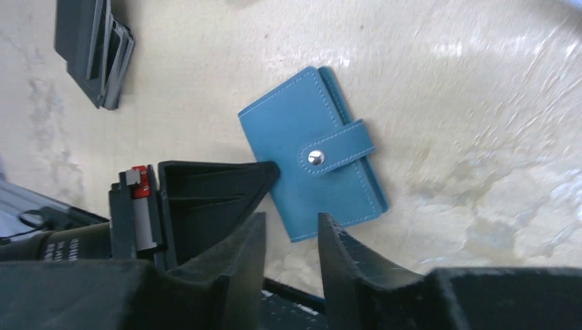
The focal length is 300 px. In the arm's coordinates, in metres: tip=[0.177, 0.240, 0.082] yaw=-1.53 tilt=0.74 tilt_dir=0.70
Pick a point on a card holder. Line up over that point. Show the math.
Card holder: pixel (304, 133)
Going straight down, the gripper lands at: (337, 189)
Error right in the image: about -0.024 m
Error up in the image: about 0.035 m
Image right, in the arm's axes = (cos(yaw), sin(yaw)) = (cos(-1.53), sin(-1.53)) = (0.041, -0.999)
Image up, in the arm's axes = (-sin(yaw), cos(yaw)) = (0.999, 0.041)
Move = error right * image right + error up * image up = -0.024 * (0.041, -0.999) + 0.035 * (0.999, 0.041) = (0.034, 0.025) m
New position = tip + move = (0.177, 0.240) + (0.034, 0.025) = (0.211, 0.265) m
Distance to move = sqrt(0.034^2 + 0.025^2) = 0.042 m
Lined up before the move (within 0.02 m)? 0.042 >= 0.02, so no
